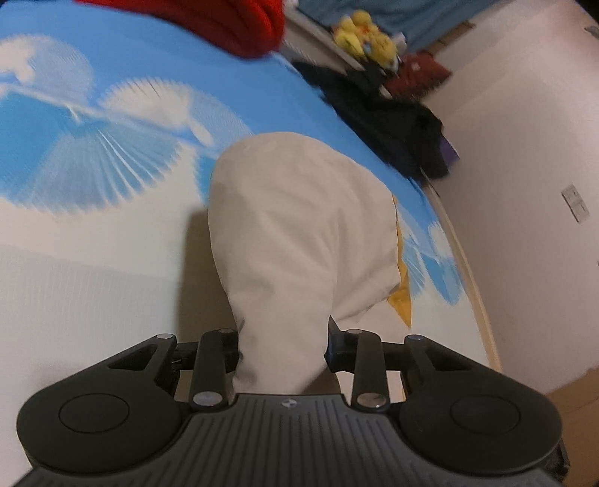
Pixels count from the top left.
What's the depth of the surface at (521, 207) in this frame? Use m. Approximately 1.017 m.
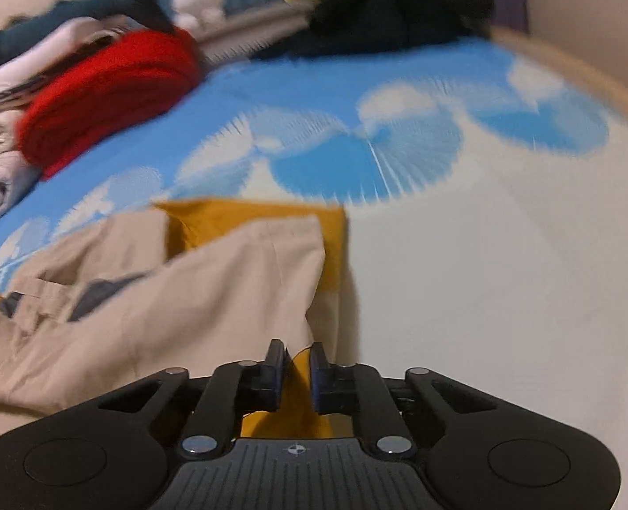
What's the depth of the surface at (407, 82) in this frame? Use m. Approximately 0.536 m.
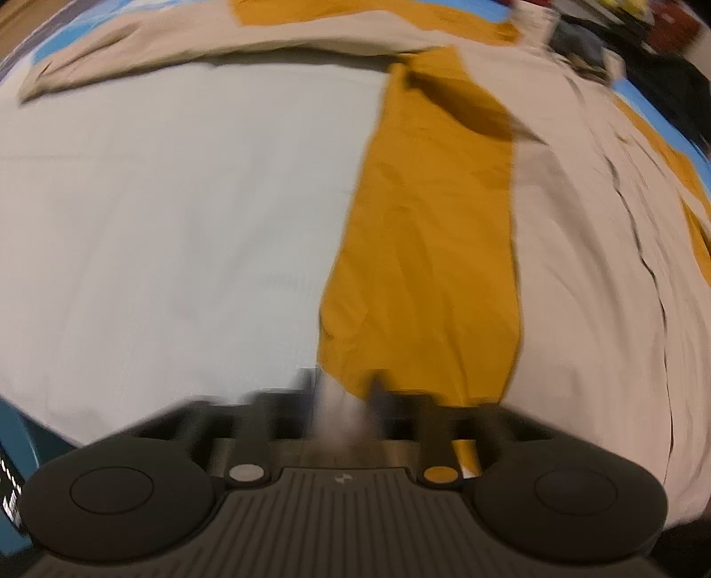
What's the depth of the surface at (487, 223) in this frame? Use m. Approximately 0.198 m.
